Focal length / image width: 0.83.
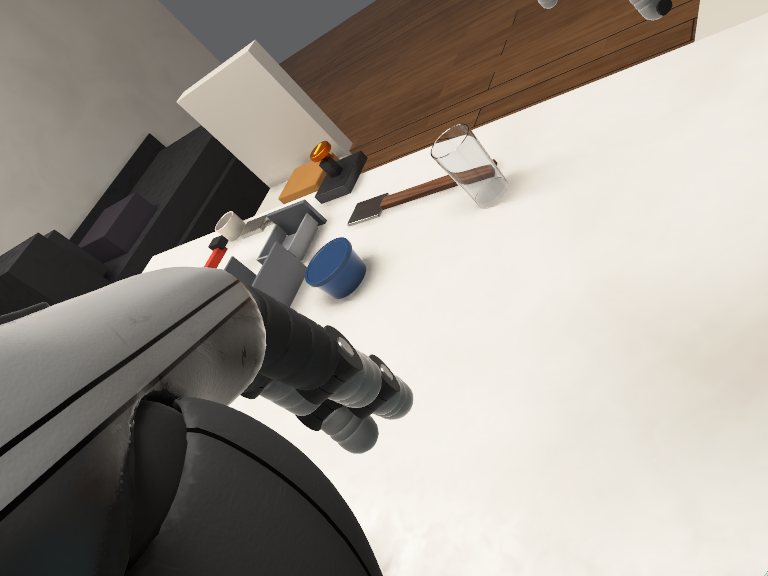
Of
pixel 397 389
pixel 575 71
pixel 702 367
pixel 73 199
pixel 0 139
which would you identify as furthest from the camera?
pixel 73 199

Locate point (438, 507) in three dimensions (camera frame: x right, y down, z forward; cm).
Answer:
(6.1, 24.5, 71.8)

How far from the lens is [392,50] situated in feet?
14.119

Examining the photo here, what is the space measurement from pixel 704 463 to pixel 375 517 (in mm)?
379

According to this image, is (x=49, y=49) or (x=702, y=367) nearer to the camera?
(x=702, y=367)

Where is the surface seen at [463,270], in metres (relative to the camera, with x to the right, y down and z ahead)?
(0.118, -0.026, 0.952)

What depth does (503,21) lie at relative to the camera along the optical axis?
340.3 centimetres

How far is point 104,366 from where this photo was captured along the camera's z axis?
0.080 metres

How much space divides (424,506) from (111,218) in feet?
9.882

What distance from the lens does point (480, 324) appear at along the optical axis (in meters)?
0.856

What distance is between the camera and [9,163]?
369.3cm

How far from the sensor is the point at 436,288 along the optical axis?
0.969 metres

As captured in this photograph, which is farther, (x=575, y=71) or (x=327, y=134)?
(x=575, y=71)

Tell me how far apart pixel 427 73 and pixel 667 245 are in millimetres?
3156

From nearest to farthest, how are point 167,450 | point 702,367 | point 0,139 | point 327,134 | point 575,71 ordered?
1. point 167,450
2. point 702,367
3. point 327,134
4. point 575,71
5. point 0,139

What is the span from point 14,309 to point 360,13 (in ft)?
12.201

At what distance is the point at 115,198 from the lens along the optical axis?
408.7 cm

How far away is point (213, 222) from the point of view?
11.279 feet

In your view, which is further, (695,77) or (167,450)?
(695,77)

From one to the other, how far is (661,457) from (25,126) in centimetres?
413.1

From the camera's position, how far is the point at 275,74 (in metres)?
2.142

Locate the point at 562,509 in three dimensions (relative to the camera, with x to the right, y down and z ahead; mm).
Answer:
(172, 213, 619)

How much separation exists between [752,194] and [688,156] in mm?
117
